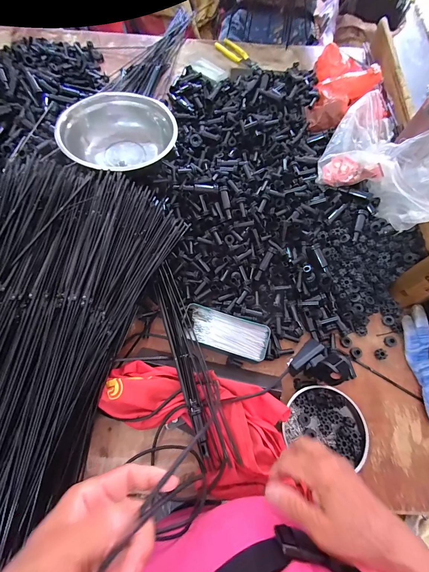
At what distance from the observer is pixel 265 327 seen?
48.0 centimetres

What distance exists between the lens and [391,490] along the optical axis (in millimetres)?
417

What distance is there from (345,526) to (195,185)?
510 mm

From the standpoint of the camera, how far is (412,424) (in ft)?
1.488

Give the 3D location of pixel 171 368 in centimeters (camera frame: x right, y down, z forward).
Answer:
(-7.2, 13.6, 44.6)

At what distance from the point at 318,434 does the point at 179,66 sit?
99.9 centimetres

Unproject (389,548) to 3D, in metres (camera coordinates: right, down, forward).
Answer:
(0.145, 0.218, 0.223)

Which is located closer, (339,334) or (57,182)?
(57,182)

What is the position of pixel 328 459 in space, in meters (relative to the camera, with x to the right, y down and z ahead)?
(0.118, 0.179, 0.277)

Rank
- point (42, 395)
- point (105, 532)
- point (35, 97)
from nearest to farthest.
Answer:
1. point (105, 532)
2. point (42, 395)
3. point (35, 97)

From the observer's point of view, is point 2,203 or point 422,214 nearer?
point 2,203

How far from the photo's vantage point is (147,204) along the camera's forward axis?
1.519 feet

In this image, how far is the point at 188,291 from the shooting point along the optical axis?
49.5cm

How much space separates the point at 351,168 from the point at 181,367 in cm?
50.1

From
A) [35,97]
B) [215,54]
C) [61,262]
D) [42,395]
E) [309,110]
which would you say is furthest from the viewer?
[215,54]

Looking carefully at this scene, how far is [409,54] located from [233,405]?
2834 mm

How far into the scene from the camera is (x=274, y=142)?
571mm

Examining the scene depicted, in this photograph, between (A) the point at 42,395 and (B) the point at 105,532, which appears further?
(A) the point at 42,395

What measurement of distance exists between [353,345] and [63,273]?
51.0 cm

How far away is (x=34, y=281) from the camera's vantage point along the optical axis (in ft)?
1.265

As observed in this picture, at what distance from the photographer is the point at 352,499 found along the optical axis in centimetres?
24.6

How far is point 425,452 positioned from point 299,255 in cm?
38.1

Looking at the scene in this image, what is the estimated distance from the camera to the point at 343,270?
50.6 centimetres
